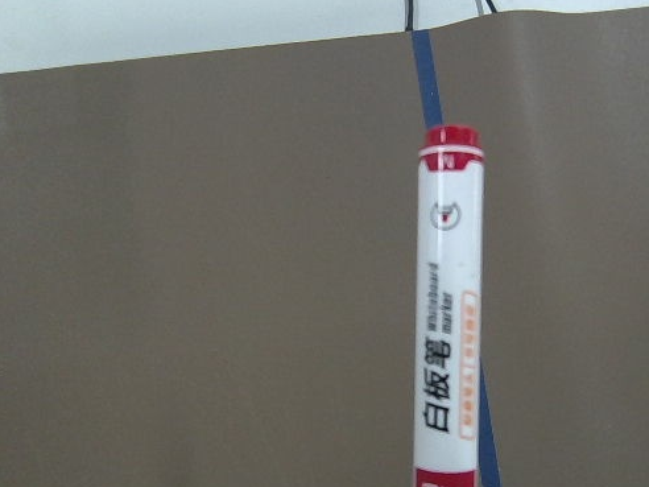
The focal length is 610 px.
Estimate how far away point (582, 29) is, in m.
0.33
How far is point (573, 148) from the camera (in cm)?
33.0
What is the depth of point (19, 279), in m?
0.32
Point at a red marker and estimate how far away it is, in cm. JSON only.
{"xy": [451, 170], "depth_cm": 11.5}
